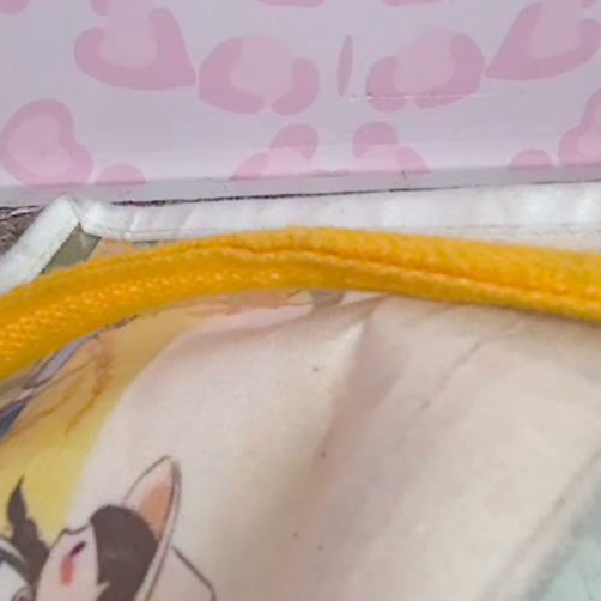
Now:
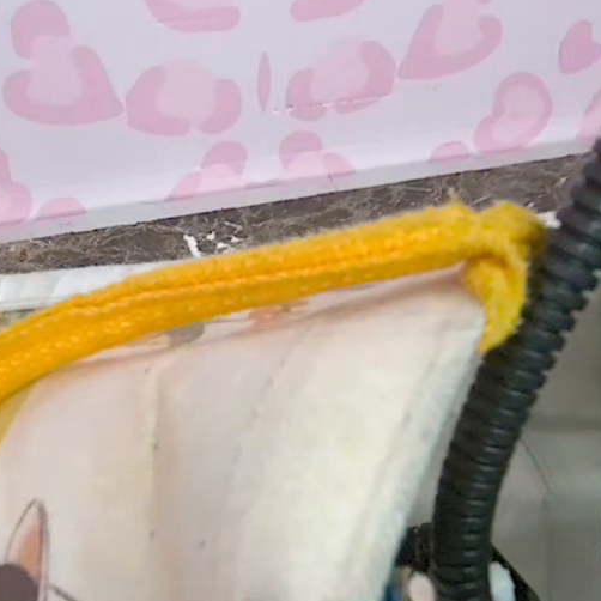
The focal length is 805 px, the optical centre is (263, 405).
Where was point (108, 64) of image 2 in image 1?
[185, 29]
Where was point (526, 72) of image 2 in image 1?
out of view
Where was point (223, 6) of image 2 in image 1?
out of view
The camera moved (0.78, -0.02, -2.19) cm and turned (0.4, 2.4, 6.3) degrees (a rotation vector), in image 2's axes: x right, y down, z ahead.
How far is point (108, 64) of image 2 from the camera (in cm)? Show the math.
Match in image 1: (185, 29)
Lens distortion: small, but non-square pixels can throw off triangulation
Depth by eye ≈ 49.2 cm
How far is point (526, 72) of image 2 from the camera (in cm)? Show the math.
Match in image 1: out of view, so can't triangulate
Depth by eye ≈ 56.8 cm
